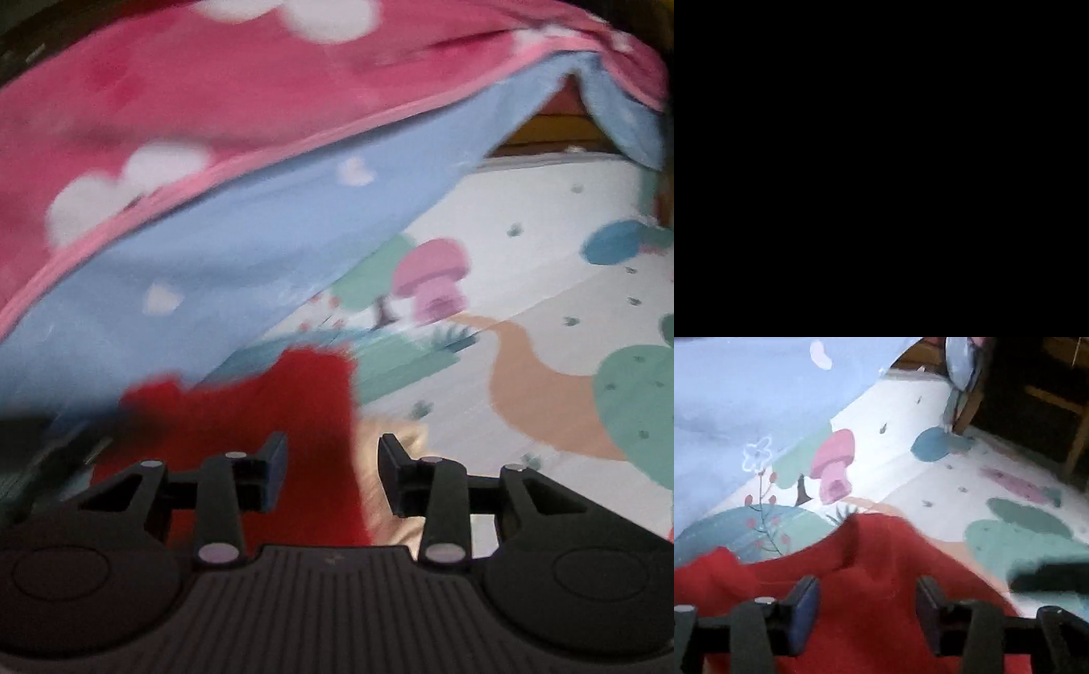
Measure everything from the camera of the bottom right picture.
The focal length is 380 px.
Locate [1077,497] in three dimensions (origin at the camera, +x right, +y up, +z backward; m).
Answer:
(0.568, 0.023, -0.970)

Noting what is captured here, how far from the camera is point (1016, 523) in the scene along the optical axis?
697 mm

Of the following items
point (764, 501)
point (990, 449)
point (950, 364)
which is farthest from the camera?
point (990, 449)

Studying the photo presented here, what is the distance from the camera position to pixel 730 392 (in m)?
0.273

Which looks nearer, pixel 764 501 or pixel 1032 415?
pixel 764 501

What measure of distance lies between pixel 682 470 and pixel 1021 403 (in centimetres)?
120.3

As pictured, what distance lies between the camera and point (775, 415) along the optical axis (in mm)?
345

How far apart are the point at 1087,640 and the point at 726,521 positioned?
347mm

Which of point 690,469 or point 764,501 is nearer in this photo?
point 690,469

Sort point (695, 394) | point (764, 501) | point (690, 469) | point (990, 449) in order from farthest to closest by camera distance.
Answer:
point (990, 449) → point (764, 501) → point (690, 469) → point (695, 394)

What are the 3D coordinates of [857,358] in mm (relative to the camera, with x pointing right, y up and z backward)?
(-29, 183, -435)

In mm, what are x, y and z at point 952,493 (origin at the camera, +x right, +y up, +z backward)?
(143, 23, -736)

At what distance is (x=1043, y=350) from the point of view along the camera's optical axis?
96.0 cm

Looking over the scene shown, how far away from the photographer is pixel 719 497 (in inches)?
12.76

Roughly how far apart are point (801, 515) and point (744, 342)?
247mm

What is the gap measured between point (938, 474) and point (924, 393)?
0.184 metres

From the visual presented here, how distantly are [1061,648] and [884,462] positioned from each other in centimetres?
63.0

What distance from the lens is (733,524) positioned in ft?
1.187

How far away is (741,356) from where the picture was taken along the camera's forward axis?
10.56 inches

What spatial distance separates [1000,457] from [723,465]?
3.030ft

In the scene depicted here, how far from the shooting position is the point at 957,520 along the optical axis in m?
0.641

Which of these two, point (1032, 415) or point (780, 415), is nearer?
point (780, 415)

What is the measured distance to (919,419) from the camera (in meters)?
0.831
